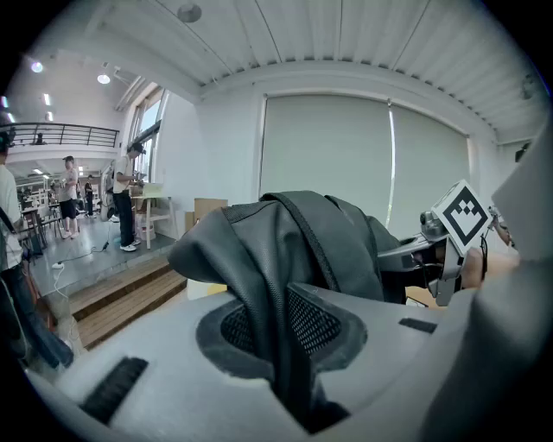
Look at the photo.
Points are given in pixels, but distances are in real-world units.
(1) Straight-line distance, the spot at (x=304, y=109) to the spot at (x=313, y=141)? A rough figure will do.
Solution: 0.5m
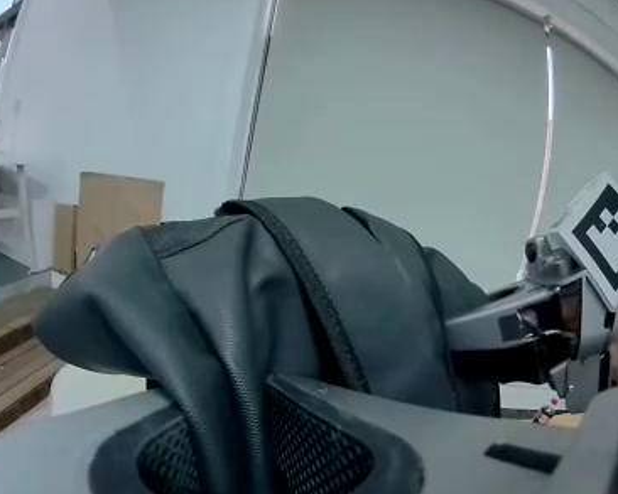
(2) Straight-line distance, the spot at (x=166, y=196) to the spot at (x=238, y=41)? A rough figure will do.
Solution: 0.9m
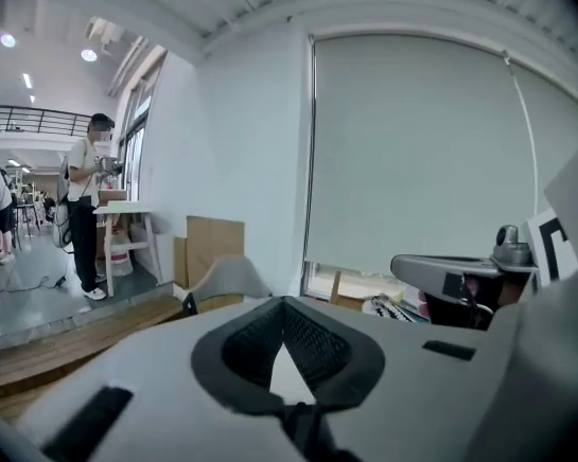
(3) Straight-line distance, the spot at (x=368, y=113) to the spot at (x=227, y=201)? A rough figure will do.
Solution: 1.1m
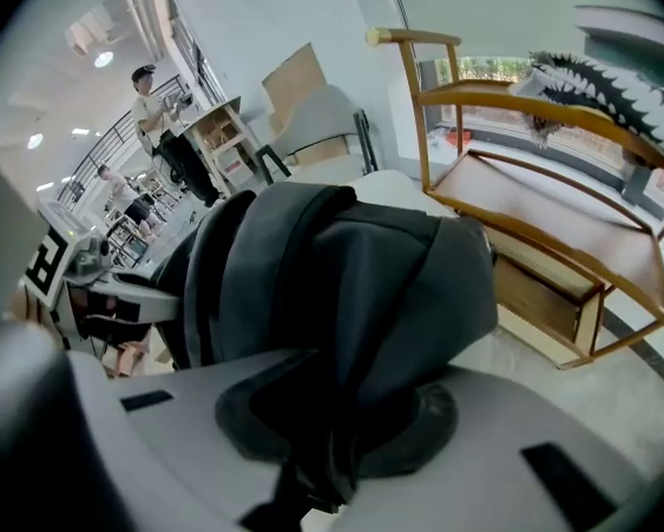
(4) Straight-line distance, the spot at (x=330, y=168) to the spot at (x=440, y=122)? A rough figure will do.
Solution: 0.6m
